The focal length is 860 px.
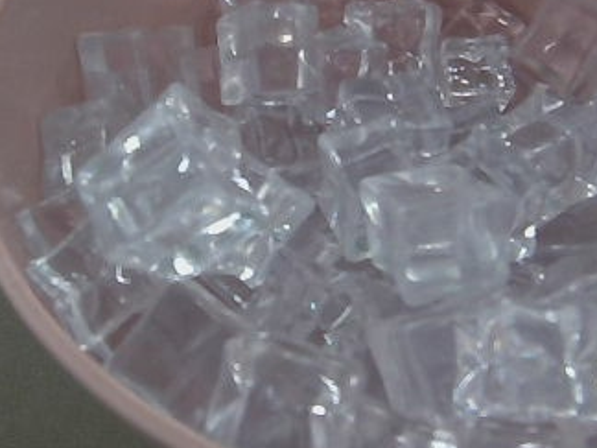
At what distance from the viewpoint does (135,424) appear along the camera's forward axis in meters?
0.124

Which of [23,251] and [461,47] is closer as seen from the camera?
[23,251]

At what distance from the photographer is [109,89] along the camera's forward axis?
20.8cm

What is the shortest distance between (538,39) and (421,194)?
0.085 metres

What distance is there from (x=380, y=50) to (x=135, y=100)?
0.222ft

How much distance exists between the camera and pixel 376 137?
0.657ft

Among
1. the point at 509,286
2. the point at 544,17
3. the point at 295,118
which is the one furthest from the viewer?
the point at 544,17

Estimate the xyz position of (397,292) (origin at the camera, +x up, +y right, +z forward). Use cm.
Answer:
(-1.4, 2.0, 18.1)

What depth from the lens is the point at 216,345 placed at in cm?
15.9

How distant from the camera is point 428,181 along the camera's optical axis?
0.619 ft

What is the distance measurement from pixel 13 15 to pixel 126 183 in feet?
0.151

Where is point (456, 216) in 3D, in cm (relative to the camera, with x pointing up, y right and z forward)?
(0.2, 3.3, 18.5)

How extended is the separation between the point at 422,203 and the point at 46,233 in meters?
0.079

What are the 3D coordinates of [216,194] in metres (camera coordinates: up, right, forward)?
(0.006, -0.017, 0.182)

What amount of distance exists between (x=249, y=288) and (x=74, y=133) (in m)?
0.058

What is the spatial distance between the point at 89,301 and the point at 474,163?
0.313 feet

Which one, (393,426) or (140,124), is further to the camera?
(140,124)

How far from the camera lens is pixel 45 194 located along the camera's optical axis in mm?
185

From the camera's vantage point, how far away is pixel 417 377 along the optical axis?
0.160 metres

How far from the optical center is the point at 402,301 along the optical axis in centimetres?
18.0

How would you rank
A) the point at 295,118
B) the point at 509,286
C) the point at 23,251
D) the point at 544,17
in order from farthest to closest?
the point at 544,17 → the point at 295,118 → the point at 509,286 → the point at 23,251

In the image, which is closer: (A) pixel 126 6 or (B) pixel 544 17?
(A) pixel 126 6

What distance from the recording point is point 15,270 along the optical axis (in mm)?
138
